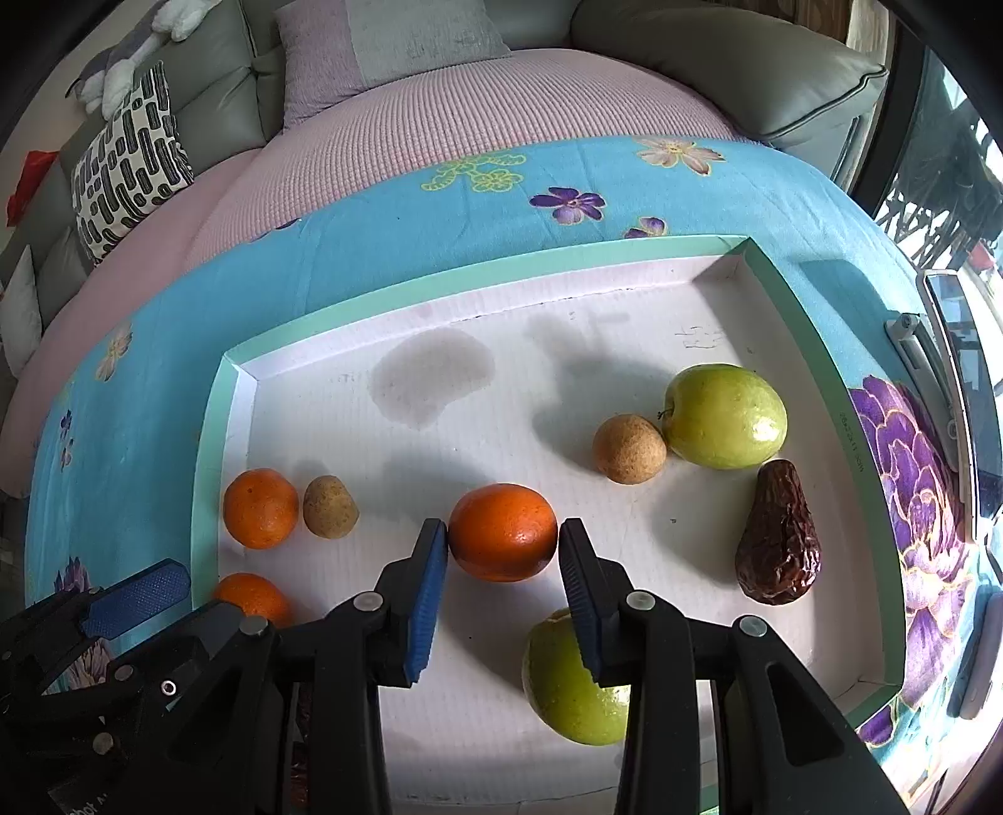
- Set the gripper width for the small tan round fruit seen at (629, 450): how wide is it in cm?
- 3 cm
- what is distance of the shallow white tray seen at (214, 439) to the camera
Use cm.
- 16 cm
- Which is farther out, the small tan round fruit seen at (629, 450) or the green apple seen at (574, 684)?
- The small tan round fruit
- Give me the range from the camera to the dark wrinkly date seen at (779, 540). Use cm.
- 10 cm
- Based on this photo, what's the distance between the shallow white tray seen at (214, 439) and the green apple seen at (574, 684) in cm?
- 19 cm
